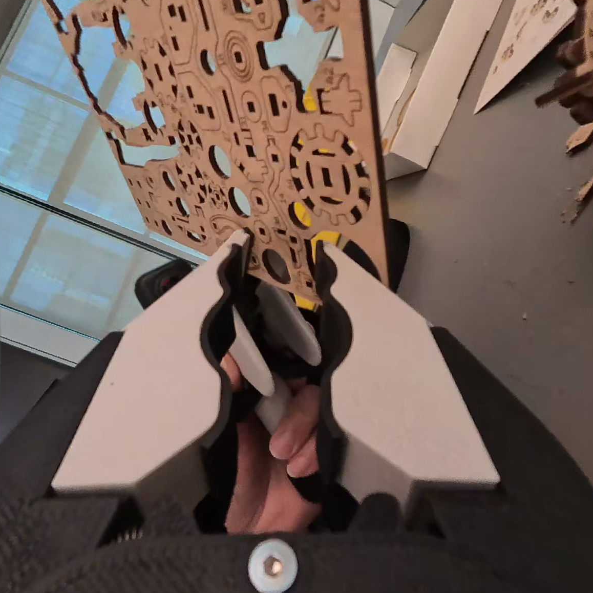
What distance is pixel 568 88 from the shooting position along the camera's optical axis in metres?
0.10

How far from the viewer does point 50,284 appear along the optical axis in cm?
273.1

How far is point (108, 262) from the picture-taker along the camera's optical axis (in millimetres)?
2804

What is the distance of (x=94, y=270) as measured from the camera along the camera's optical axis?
9.140 ft

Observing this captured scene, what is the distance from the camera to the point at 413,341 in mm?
92

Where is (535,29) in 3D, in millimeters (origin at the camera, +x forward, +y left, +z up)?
(222, -128, 145)

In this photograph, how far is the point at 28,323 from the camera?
103.54 inches

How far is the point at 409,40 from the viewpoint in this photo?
454 mm

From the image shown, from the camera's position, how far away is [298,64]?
10.126ft

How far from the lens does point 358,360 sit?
3.40 inches

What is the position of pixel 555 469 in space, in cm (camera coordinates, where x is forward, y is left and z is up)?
(6.8, -4.0, -2.7)

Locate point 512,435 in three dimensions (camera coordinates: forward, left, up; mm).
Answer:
(73, -36, -23)
